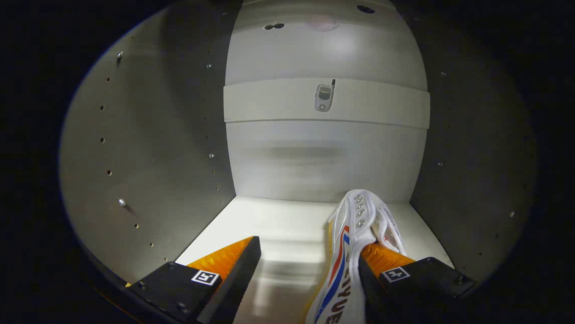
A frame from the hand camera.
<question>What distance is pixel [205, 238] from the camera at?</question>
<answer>19.2cm</answer>
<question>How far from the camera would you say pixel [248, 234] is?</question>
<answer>20.8cm</answer>
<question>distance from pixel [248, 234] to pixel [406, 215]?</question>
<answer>25.3cm</answer>
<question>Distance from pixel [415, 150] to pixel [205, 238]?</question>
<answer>36.1cm</answer>
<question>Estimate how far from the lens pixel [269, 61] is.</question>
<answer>21.8cm</answer>
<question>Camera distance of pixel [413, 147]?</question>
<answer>21.2cm</answer>
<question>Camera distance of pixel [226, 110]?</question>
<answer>25.8cm</answer>
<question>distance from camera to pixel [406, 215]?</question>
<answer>20.9cm</answer>
